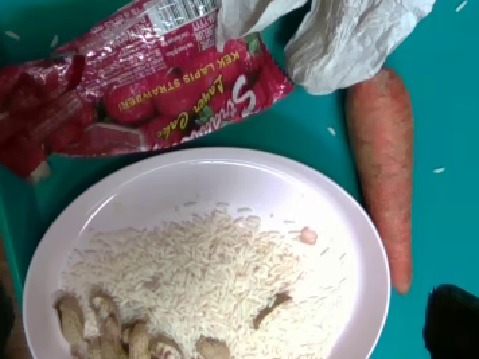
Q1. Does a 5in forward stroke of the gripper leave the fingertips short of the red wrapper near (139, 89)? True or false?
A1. false

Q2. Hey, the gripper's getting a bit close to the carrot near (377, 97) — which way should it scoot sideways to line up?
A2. right

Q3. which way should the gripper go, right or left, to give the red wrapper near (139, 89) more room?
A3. right

